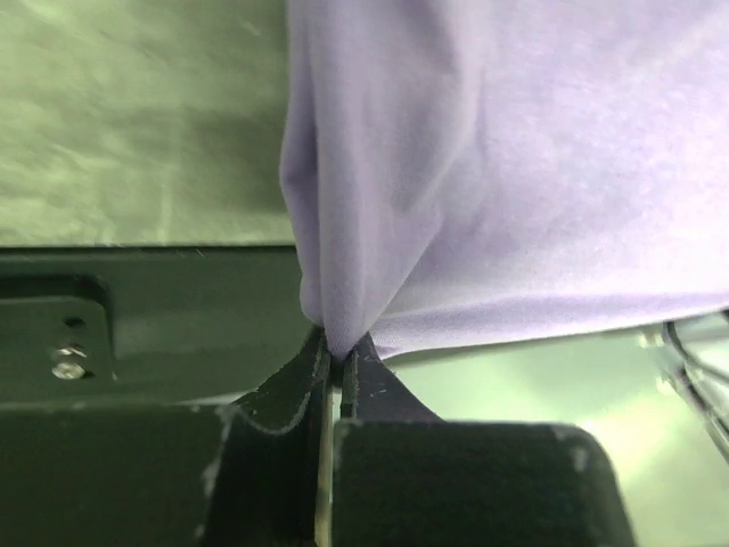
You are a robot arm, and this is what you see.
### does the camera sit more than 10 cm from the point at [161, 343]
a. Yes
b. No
a.

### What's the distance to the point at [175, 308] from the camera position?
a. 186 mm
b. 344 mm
a.

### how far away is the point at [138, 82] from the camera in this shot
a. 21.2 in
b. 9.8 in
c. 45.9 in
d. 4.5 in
d.

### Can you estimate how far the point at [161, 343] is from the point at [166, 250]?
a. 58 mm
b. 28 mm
a.

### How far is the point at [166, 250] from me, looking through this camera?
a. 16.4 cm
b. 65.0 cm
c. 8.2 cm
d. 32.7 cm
a.

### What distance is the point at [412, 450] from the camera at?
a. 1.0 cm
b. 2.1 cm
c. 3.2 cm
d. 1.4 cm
c.

